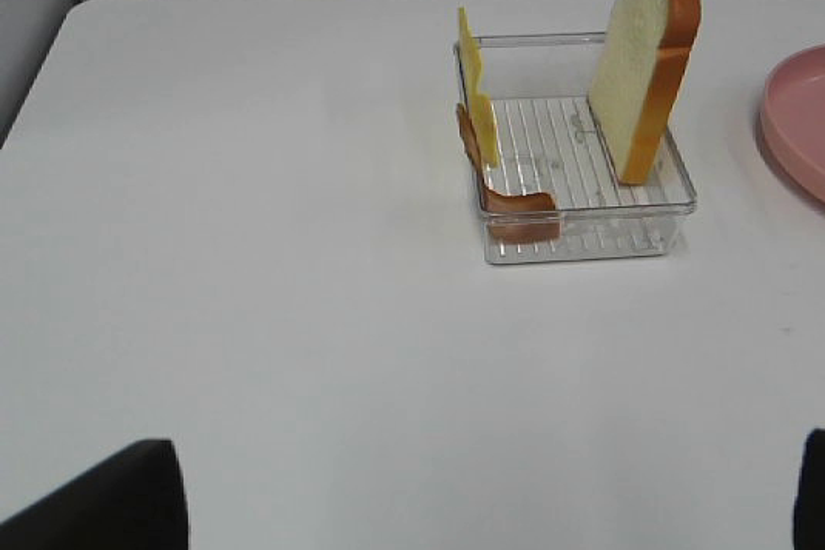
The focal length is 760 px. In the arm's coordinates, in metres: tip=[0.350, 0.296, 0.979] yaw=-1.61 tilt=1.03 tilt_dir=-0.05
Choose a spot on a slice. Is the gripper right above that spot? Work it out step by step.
Slice: pixel (653, 28)
Going straight down, the gripper lands: below the image
Error right in the image ≈ 0.107 m
Error up in the image ≈ 0.364 m
Image right, in the arm's axes = (cos(yaw), sin(yaw)) = (cos(-1.61), sin(-1.61)) = (-0.039, -0.999)
Image up, in the arm's axes = (-sin(yaw), cos(yaw)) = (0.999, -0.039)
Move = error right × image right + error up × image up = 0.107 × (-0.039, -0.999) + 0.364 × (0.999, -0.039) = (0.359, -0.121) m
Target = tip + move = (0.350, 0.296) + (0.359, -0.121) = (0.709, 0.175) m
Length of the move = √(0.359² + (-0.121)²) = 0.379 m
Lined up (within 0.02 m)? 0.379 ≥ 0.02, so no
